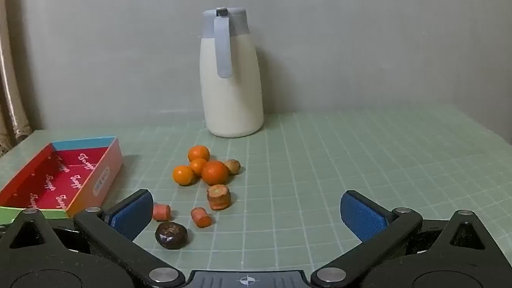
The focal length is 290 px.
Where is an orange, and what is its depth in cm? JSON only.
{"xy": [215, 172], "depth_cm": 41.9}
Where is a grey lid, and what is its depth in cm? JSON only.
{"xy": [238, 24], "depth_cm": 52.3}
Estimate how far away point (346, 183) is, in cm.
40.5
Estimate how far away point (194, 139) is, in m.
0.599
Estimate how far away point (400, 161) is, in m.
0.439
